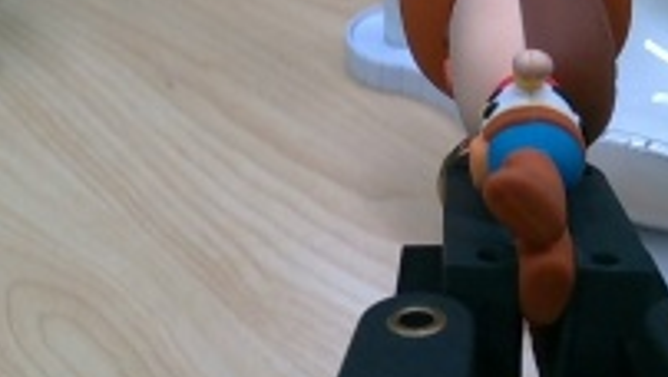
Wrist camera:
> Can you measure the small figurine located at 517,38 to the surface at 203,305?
19.2 cm
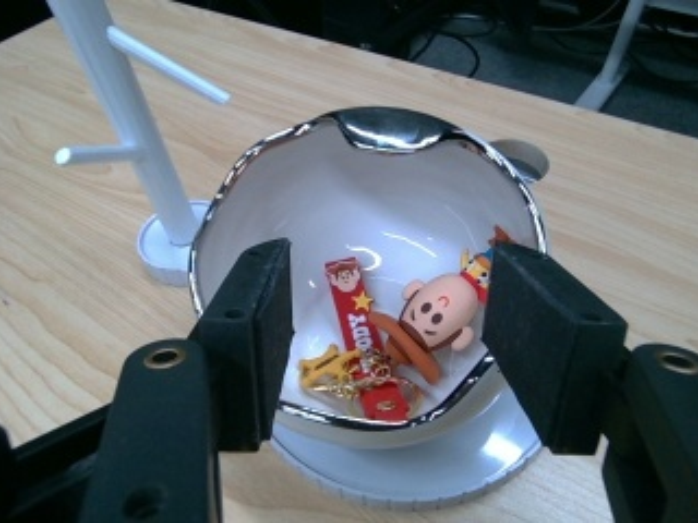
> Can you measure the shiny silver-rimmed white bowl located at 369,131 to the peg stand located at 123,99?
11.9 cm
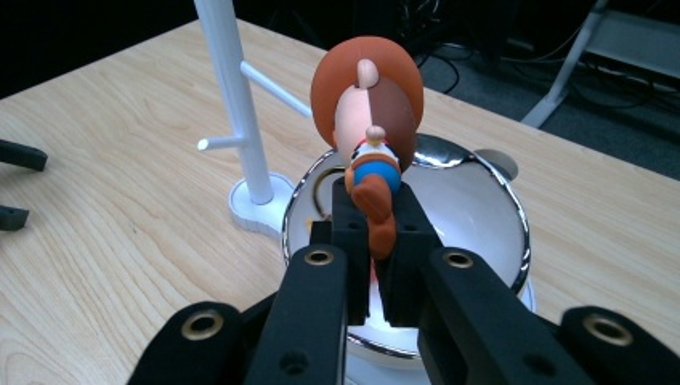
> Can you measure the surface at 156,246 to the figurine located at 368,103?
25.6 cm
